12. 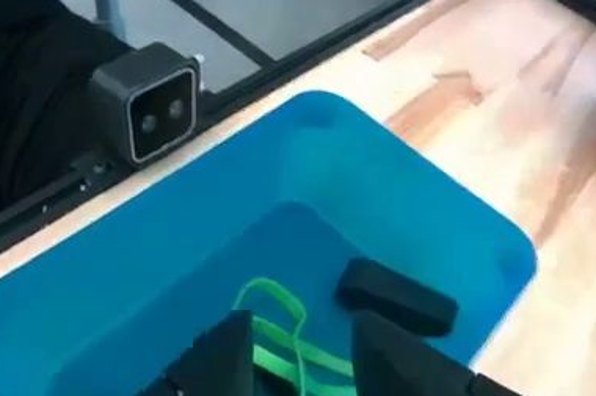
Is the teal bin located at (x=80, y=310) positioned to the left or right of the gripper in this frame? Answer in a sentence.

Relative to my fingers, the teal bin located at (x=80, y=310) is on my left.

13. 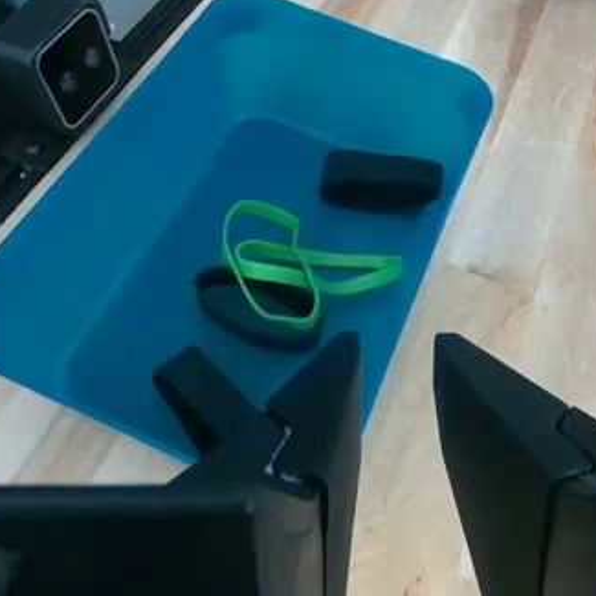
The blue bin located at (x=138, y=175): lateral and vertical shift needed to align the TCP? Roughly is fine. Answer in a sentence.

Aiming the tool tip at the blue bin located at (x=138, y=175) without moving forward requires 10 cm to the left and 0 cm up.

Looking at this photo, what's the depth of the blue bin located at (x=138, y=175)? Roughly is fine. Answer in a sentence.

From where the picture was taken, the blue bin located at (x=138, y=175) is about 24 cm away.

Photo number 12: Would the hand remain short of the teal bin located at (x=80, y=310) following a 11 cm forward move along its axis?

No

